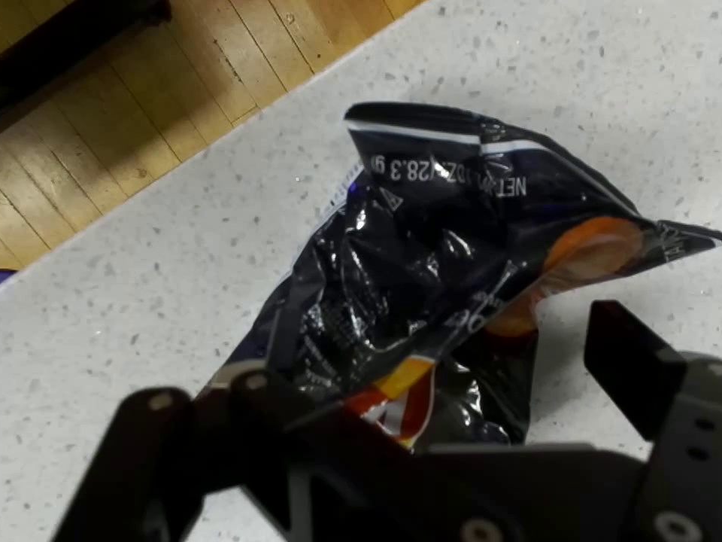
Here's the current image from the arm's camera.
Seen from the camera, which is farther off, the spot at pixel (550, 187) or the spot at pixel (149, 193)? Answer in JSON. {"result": "spot at pixel (149, 193)"}
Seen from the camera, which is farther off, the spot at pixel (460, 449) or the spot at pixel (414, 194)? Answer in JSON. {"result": "spot at pixel (414, 194)"}
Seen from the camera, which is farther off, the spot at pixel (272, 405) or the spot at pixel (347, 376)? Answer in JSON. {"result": "spot at pixel (347, 376)"}
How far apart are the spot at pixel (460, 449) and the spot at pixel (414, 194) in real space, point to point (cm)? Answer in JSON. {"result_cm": 7.9}
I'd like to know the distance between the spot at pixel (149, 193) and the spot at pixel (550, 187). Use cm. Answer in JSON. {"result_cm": 12.4}
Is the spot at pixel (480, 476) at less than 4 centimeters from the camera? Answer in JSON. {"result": false}
